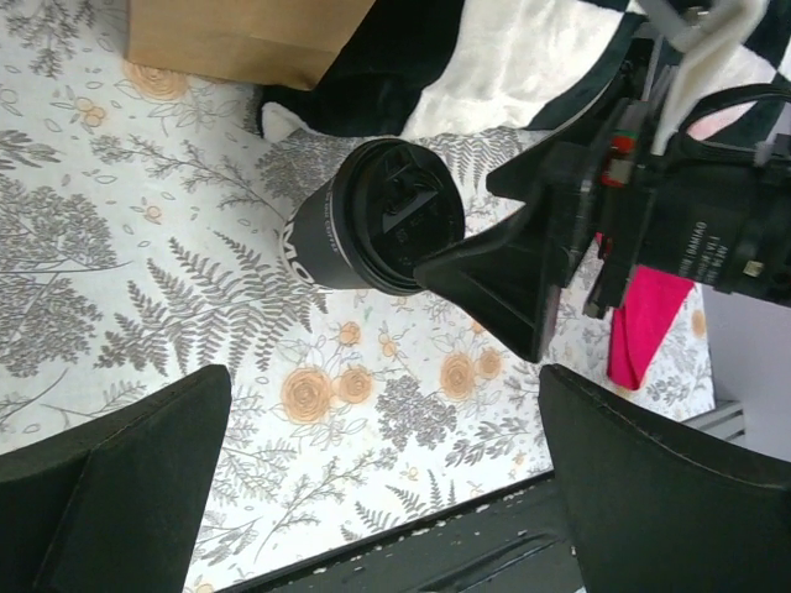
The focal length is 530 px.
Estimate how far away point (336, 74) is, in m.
0.374
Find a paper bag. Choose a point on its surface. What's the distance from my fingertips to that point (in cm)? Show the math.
Where the fingertips would meet: at (386, 369), depth ~ 14.9 cm
Paper bag: at (266, 42), depth ~ 31.6 cm
Ahead = object depth - fingertip depth = 31.6 - 14.9 = 16.7 cm
Right of the fingertips ~ -7.4 cm
Down from the fingertips ~ -17.4 cm
Distance = sqrt(ahead**2 + right**2 + down**2) = sqrt(16.7**2 + (-7.4)**2 + (-17.4)**2) = 25.2 cm
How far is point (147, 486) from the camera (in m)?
0.098
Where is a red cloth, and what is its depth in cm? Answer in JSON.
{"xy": [659, 290], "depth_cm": 66.4}
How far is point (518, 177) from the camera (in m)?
0.311
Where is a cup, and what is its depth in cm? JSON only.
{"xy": [382, 215], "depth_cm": 29.7}
